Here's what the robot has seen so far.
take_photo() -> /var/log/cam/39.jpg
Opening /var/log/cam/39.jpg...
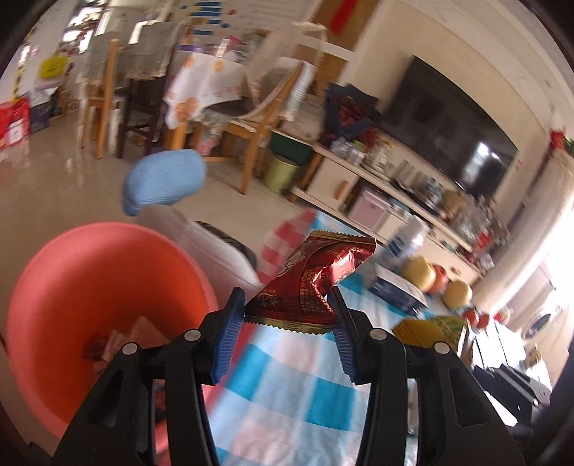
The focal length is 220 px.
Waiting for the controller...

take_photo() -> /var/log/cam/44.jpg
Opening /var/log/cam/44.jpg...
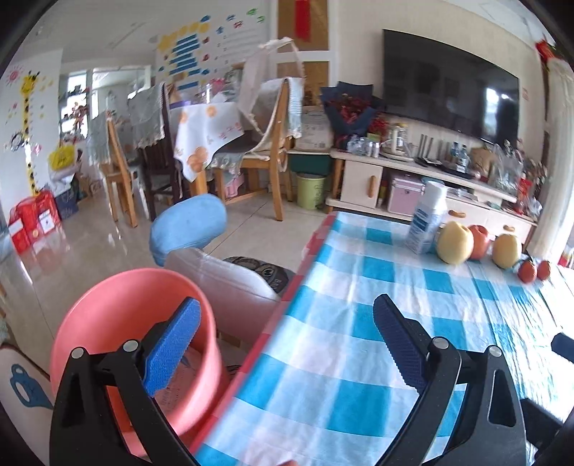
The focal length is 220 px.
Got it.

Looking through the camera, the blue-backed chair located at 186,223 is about 500 millimeters away.
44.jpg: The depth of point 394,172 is 1274 millimeters.
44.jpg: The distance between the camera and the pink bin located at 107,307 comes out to 206 millimeters.
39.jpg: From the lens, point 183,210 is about 1047 millimeters away.
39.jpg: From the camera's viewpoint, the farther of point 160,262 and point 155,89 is point 155,89.
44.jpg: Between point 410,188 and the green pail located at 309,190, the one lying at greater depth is the green pail located at 309,190.
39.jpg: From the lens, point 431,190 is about 1416 millimeters away.
